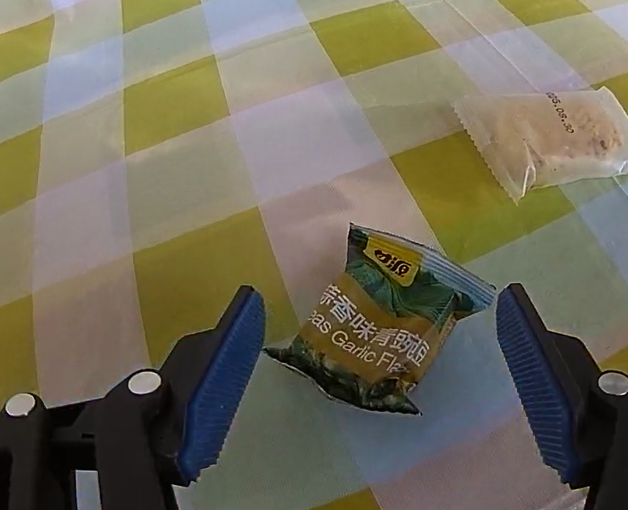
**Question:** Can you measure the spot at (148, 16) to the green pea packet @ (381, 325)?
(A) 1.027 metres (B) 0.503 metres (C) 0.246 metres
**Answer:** (C)

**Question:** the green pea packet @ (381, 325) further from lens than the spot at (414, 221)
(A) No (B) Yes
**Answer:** (A)

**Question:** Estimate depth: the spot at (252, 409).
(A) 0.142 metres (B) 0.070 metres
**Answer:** (A)

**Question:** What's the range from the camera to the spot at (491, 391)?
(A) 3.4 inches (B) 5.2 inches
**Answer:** (B)

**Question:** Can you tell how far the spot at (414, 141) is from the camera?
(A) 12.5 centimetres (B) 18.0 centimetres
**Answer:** (B)

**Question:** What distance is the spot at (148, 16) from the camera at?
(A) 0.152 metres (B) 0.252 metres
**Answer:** (B)

